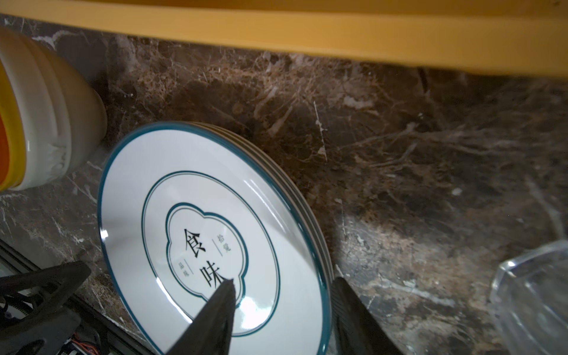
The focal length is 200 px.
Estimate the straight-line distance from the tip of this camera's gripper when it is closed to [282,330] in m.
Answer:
0.067

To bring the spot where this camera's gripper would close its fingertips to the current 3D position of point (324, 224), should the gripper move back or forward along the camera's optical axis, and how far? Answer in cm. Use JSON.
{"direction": "forward", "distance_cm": 4.1}

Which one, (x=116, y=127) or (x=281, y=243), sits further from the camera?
(x=116, y=127)

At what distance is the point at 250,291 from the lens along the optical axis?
147 mm

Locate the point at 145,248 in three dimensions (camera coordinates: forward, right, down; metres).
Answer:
(0.183, -0.128, 0.063)

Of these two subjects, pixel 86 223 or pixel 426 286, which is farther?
pixel 86 223

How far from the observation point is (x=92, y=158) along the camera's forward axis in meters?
0.218

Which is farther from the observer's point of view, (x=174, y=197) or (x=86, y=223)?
(x=86, y=223)

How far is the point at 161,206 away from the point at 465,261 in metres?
0.209

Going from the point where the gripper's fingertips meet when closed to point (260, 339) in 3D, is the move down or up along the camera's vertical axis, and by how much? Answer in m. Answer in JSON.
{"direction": "down", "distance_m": 0.066}

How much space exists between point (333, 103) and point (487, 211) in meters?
0.095

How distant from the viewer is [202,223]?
15.1 cm

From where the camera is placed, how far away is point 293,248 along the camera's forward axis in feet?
0.366

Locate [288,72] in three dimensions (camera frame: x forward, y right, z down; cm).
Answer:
(12.3, 0.3, -6.0)

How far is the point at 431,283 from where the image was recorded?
0.118 metres

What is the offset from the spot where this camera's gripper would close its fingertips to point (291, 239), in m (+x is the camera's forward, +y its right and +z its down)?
(0.014, 0.005, -0.018)

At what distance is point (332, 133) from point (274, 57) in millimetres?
58

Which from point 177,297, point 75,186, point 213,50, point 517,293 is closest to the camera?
point 517,293

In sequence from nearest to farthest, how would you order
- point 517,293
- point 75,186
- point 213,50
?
point 517,293, point 213,50, point 75,186

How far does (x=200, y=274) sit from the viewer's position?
0.164 metres

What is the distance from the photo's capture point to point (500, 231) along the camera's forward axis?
101 mm

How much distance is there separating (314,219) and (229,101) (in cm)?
9.7

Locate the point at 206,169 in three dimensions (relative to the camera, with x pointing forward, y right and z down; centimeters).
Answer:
(13.2, -5.2, -0.4)

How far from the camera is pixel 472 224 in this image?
0.105m

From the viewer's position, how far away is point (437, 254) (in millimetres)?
114

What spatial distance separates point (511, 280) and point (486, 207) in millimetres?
38

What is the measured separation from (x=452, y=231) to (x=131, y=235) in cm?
24.1
